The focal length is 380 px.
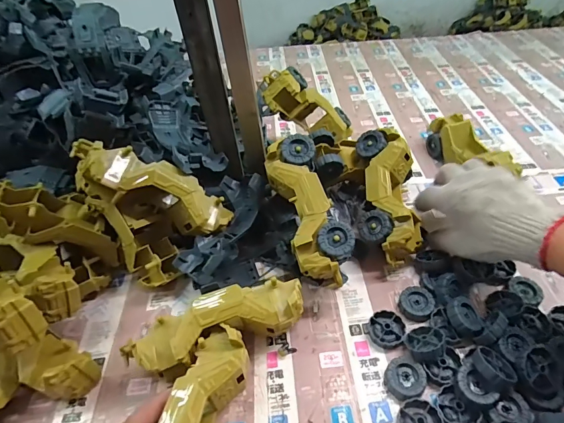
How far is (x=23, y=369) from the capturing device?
0.364 meters

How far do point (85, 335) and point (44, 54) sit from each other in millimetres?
361

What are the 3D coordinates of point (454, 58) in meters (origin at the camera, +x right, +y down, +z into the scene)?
(0.407, -0.361, 0.864)

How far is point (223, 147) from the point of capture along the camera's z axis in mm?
469

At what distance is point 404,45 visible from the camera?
937 millimetres

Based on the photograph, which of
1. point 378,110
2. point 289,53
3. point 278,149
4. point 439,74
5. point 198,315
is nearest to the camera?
point 198,315

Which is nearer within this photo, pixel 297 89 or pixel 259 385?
pixel 259 385

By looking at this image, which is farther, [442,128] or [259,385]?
[442,128]

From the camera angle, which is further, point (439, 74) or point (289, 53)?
point (289, 53)

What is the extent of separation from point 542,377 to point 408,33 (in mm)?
1868

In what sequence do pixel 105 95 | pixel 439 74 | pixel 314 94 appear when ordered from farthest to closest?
pixel 439 74, pixel 314 94, pixel 105 95

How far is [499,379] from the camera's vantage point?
1.061 ft

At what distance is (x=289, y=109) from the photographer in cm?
54.5

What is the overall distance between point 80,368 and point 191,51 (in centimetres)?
32.3

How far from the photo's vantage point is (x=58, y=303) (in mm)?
399

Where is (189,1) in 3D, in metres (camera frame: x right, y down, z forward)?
(-0.085, -0.197, 0.363)

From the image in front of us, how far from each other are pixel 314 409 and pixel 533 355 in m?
0.212

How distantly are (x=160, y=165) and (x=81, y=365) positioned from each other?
8.28 inches

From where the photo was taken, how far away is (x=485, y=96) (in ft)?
2.417

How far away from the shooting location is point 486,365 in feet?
1.087

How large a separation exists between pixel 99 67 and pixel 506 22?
5.743 ft

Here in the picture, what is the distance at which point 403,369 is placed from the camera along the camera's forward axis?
1.201 feet

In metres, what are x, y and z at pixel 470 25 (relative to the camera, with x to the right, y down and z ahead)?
(0.903, -0.891, 1.749)
